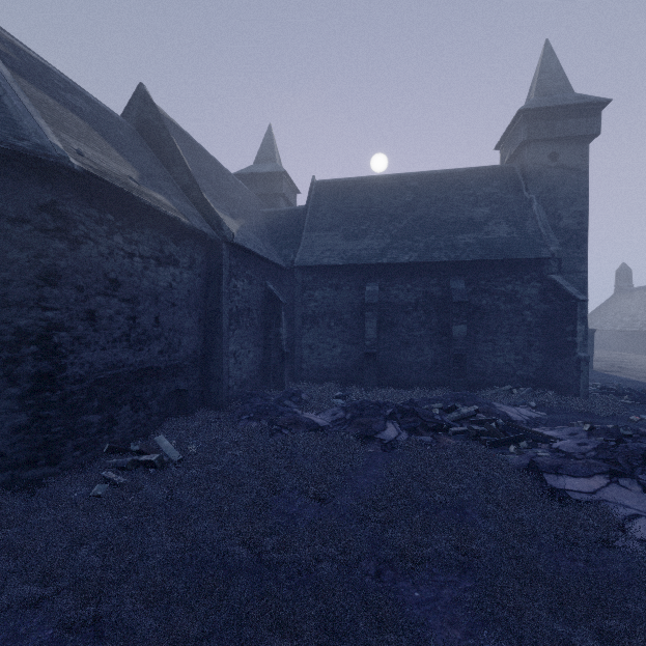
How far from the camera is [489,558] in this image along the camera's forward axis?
502cm

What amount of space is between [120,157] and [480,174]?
18.9m

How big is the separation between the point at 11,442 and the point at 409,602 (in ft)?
26.2

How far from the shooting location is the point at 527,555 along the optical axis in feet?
15.2

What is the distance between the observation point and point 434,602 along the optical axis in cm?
440

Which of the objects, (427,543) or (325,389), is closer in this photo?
(427,543)

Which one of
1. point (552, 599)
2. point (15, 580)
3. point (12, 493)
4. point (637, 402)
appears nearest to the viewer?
point (552, 599)

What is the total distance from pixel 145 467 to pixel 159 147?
40.6ft

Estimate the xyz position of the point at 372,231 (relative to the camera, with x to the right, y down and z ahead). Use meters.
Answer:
(2.88, -5.28, 19.15)

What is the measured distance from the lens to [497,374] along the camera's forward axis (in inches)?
655

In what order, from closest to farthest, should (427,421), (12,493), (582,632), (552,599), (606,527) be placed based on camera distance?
(582,632) < (552,599) < (606,527) < (12,493) < (427,421)

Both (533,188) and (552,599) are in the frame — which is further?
(533,188)

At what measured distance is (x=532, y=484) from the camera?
694cm

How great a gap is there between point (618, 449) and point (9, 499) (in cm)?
1342

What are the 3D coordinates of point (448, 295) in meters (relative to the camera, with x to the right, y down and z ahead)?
(6.51, -1.46, 17.15)

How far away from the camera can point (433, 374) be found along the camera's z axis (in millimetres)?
17294

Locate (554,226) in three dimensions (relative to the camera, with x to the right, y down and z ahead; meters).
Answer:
(12.77, -5.34, 18.19)

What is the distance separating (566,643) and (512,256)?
15.6 metres

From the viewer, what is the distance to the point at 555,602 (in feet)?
12.9

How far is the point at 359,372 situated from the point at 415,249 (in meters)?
7.29

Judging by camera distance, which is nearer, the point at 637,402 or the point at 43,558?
the point at 43,558

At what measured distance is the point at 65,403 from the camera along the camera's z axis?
7.48 metres

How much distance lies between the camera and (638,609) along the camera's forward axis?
13.1 ft
